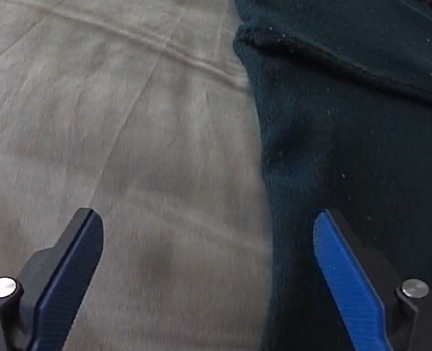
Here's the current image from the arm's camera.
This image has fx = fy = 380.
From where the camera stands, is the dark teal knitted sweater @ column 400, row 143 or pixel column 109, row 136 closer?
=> Pixel column 109, row 136 is closer.
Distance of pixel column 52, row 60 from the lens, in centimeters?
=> 17.4 centimeters, roughly.
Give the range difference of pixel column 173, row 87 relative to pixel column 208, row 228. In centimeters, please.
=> 2.8 centimeters behind.
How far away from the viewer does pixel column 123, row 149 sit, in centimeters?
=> Looks like 16.7 centimeters.
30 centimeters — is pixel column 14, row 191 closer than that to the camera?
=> yes
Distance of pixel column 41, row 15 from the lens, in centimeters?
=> It's roughly 18.4 centimeters from the lens.
